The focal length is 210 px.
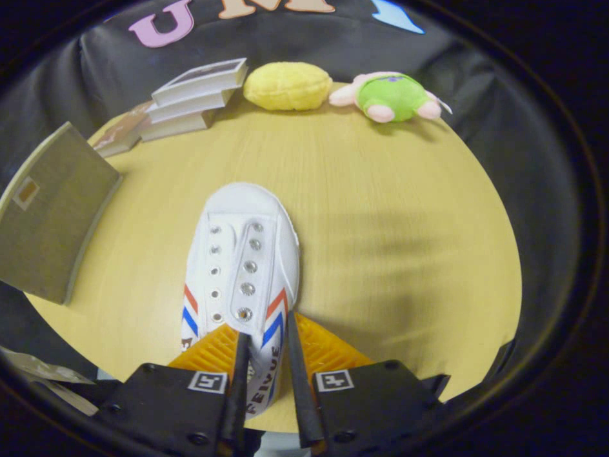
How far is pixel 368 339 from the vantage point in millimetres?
170

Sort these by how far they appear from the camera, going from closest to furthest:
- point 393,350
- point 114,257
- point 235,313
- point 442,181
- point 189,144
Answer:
1. point 235,313
2. point 393,350
3. point 114,257
4. point 442,181
5. point 189,144

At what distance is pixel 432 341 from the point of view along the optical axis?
0.542ft

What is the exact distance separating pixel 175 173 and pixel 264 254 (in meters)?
0.234

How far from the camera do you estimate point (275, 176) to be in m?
0.261

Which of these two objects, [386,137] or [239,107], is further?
[239,107]

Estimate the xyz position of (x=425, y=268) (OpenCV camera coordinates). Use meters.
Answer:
(0.137, 0.048, 0.205)

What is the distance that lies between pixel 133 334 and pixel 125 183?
291 mm

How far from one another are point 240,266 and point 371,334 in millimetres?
143

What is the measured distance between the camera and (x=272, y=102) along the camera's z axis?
0.314 metres

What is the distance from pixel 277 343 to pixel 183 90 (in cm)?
44.5

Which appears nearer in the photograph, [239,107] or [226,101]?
[226,101]

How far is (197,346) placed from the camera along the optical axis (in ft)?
0.304

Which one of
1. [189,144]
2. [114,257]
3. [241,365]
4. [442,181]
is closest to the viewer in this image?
[241,365]

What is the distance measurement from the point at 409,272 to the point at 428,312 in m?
0.056

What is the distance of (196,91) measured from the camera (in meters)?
0.264

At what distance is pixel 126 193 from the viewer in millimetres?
256

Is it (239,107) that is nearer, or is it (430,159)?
(430,159)

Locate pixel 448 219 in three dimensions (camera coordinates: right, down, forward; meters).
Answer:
(0.193, -0.016, 0.234)

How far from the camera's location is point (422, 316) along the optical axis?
0.180 metres

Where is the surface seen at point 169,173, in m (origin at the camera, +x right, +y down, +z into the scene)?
(-0.206, -0.103, 0.271)

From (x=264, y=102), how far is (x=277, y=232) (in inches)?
11.93

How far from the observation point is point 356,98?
312 millimetres
